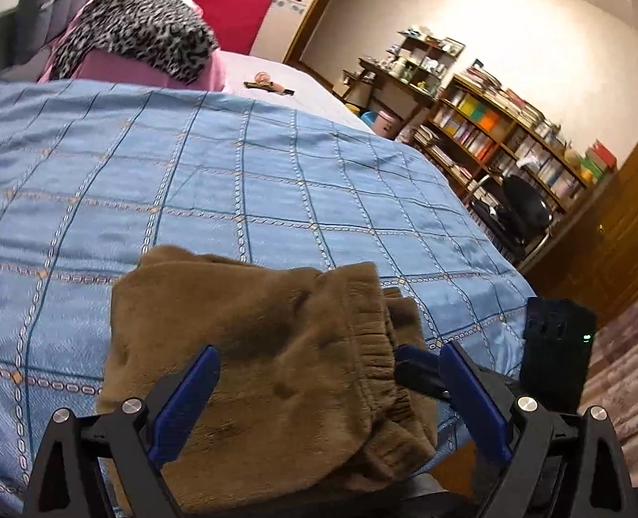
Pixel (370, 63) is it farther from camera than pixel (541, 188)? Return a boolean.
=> true
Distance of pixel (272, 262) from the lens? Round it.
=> about 0.4 m
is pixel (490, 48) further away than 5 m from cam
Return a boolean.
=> false
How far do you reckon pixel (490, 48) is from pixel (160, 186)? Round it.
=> about 3.1 m
